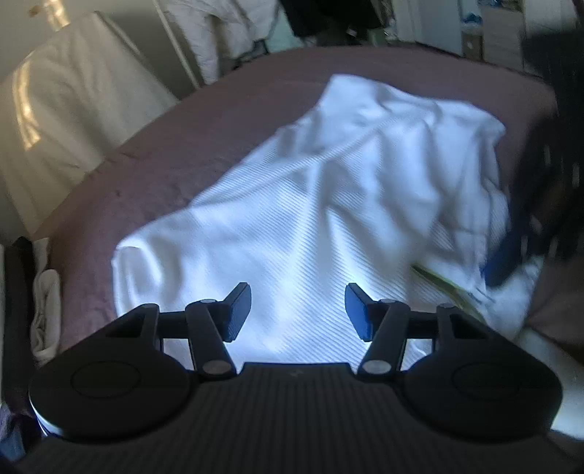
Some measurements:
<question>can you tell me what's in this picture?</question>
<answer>a black two-fingered gripper is held over a rumpled white cloth lying on a mauve bed, with a blurry dark shape at the right edge.</answer>
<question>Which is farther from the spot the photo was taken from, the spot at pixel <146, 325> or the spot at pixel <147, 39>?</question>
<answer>spot at pixel <147, 39></answer>
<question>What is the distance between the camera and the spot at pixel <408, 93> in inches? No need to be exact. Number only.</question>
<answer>17</answer>
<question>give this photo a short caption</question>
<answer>white cloth spread on a bed</answer>
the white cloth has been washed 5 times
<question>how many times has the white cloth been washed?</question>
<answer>it's been washed 5 times.</answer>
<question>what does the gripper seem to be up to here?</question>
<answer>it looks like it's handling or folding a piece of white fabric on a bed.</answer>
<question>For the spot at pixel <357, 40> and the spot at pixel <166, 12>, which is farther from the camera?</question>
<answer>spot at pixel <357, 40></answer>
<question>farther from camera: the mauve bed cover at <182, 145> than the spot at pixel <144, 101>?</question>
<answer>No</answer>
